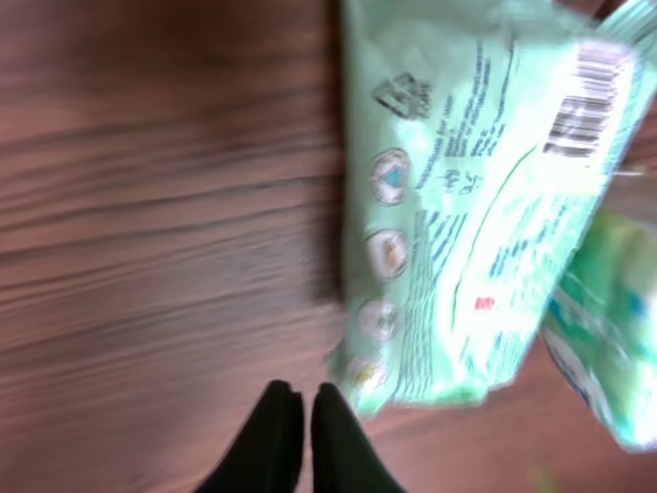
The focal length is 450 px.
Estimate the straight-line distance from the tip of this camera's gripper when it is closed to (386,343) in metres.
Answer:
0.04

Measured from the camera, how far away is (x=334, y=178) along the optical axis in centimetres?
13.2

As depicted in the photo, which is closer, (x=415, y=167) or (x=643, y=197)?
(x=415, y=167)

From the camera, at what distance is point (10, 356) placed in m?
0.14

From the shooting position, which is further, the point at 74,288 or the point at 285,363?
the point at 285,363

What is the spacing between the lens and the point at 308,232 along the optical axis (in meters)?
0.14

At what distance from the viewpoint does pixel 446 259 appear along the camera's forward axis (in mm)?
116

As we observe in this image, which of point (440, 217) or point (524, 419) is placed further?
point (524, 419)

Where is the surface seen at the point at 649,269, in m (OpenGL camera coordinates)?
(0.080, -0.006, -0.115)

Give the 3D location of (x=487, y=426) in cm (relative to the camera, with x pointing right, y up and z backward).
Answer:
(7.7, -8.8, -22.0)

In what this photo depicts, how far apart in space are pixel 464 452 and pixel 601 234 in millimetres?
149

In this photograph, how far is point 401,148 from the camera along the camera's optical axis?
0.344 ft

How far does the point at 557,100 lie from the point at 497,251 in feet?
0.12

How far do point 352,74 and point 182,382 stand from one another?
4.91 inches

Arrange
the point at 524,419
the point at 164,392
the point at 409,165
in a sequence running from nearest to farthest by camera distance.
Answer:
the point at 409,165
the point at 164,392
the point at 524,419

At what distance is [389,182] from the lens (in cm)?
10.9

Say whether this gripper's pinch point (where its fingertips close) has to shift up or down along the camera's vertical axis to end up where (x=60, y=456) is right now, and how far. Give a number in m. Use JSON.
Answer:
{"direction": "down", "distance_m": 0.052}

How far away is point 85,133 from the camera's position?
0.362ft

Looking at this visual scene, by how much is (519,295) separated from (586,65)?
0.06 meters

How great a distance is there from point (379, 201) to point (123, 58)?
2.79 inches

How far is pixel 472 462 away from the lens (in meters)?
0.24

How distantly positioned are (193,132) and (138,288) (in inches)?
2.17

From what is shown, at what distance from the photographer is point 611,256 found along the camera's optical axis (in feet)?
0.41

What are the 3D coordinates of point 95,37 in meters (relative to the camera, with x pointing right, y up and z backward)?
(-0.054, 0.049, -0.100)

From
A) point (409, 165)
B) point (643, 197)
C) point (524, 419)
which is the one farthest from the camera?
point (524, 419)

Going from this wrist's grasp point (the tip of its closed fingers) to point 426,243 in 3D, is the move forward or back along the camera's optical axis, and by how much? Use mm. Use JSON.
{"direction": "forward", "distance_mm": 19}

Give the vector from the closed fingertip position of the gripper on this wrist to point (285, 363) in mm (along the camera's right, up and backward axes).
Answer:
(-10, -11, -75)
